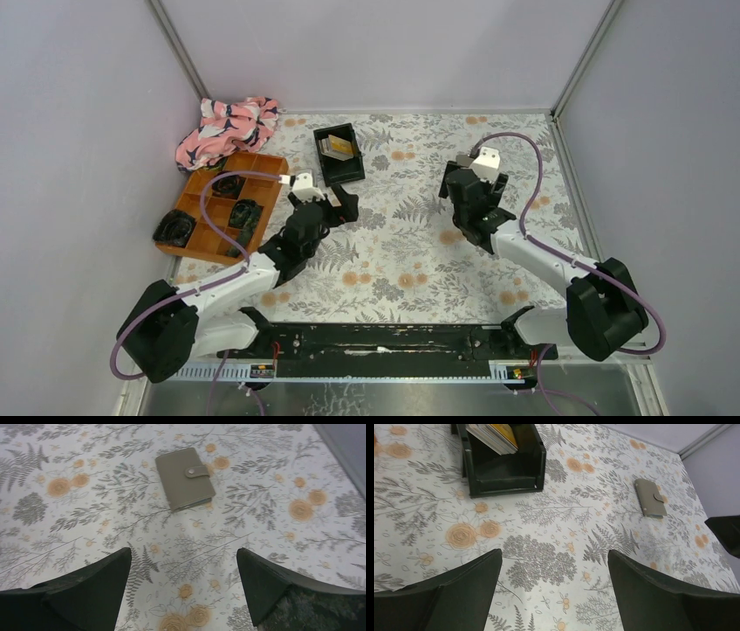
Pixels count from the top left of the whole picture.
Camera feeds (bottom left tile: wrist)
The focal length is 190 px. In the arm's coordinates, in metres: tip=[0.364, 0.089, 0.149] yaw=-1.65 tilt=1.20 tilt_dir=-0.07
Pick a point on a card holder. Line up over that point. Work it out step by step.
Card holder: at (184, 478)
Going straight down, the gripper lands at: (188, 572)
Error right in the image ≈ -0.004 m
Error up in the image ≈ 0.154 m
Image right, in the arm's axes = (cos(yaw), sin(yaw)) = (cos(-1.65), sin(-1.65)) = (-0.079, -0.997)
Image up, in the arm's axes = (-sin(yaw), cos(yaw)) = (0.997, -0.079)
Move = error right · image right + error up · image up = -0.004 · (-0.079, -0.997) + 0.154 · (0.997, -0.079) = (0.154, -0.008) m
Goal = tip + move = (0.364, 0.089) + (0.154, -0.008) = (0.518, 0.081) m
Length of the move = √(0.154² + (-0.008)²) = 0.154 m
Lined up before the move (within 0.02 m)? 0.154 ≥ 0.02, so no
